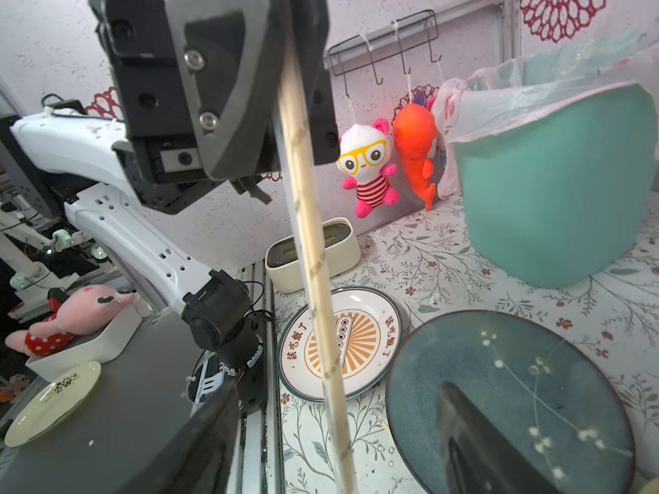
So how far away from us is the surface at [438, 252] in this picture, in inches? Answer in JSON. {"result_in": 21.2}
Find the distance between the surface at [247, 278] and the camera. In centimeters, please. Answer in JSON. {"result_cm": 70.7}
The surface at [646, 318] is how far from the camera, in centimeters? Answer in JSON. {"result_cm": 31.3}
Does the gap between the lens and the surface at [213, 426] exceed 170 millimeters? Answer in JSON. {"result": false}
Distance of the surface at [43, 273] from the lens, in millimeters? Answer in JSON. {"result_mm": 1029}
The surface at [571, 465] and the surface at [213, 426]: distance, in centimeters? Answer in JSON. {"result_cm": 31.1}
